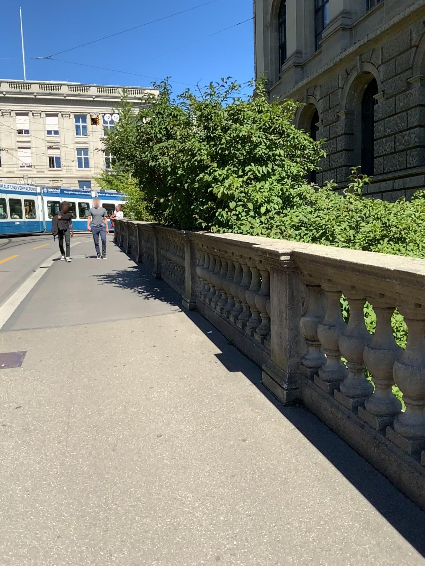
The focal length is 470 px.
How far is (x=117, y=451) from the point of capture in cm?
268

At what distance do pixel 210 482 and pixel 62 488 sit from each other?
2.42 ft

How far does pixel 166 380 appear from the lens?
374 centimetres

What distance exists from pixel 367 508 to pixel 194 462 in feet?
2.94

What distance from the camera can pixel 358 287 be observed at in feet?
8.06

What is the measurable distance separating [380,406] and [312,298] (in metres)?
0.93

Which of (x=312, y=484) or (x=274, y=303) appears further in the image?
(x=274, y=303)

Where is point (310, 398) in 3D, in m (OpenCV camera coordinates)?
(0.62, 0.75, 3.03)

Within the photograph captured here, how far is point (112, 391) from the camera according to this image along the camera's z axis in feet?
11.7

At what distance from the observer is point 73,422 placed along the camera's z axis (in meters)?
3.07

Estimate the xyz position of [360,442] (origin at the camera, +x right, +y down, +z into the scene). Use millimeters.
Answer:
(773, 844, 2475)

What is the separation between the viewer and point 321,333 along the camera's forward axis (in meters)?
2.87

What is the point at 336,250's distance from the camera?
2.61m

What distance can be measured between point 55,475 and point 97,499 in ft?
1.17

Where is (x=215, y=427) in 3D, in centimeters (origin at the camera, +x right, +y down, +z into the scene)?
(1, 90, 292)

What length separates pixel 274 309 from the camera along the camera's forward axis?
11.0ft

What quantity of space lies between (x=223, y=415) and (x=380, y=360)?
1135mm

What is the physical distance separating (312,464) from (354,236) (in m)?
2.83

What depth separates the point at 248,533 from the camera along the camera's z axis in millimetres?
1964
